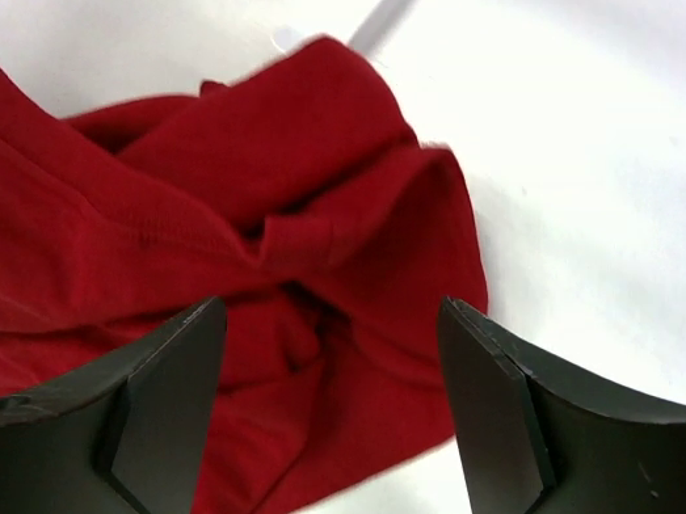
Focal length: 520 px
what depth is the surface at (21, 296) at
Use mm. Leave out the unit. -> 195
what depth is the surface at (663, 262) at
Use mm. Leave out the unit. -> 207
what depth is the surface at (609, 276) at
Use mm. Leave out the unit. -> 212
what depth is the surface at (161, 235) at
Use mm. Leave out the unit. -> 196
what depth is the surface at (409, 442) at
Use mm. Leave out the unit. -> 220
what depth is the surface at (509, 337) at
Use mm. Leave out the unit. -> 109
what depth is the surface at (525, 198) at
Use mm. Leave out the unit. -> 223
